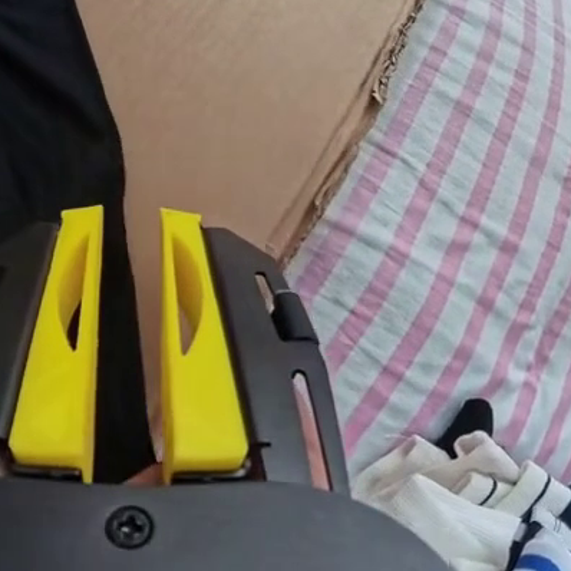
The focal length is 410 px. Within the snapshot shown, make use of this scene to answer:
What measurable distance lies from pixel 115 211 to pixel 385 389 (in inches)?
11.14

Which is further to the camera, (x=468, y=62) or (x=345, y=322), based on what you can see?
(x=468, y=62)

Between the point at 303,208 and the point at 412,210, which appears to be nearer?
the point at 303,208

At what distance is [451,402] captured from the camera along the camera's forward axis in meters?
0.39

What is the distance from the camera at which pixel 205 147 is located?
0.34 m

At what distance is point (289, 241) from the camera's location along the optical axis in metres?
0.34

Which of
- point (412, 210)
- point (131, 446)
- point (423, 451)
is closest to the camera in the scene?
point (131, 446)

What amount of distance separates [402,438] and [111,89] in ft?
1.39

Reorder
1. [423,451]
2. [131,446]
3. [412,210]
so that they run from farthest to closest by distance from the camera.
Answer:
1. [412,210]
2. [423,451]
3. [131,446]

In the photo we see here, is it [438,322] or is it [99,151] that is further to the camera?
[438,322]

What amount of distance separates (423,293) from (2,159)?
0.42m

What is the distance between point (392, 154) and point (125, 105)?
0.873 feet

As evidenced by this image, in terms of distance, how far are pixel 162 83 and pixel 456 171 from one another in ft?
1.02

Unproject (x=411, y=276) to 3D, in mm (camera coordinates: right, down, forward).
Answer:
(117, -6, 386)

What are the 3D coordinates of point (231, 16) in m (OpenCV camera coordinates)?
(-0.037, -0.273, 0.362)

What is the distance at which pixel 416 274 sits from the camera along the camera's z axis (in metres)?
0.39

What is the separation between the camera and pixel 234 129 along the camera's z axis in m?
0.34

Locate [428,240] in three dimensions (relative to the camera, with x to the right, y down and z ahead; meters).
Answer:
(0.139, -0.039, 0.396)

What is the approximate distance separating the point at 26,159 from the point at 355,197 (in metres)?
0.31

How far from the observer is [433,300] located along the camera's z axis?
389 millimetres

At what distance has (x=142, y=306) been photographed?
0.31 meters

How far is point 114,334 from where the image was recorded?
29.4 centimetres

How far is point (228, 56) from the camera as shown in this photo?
1.163 ft
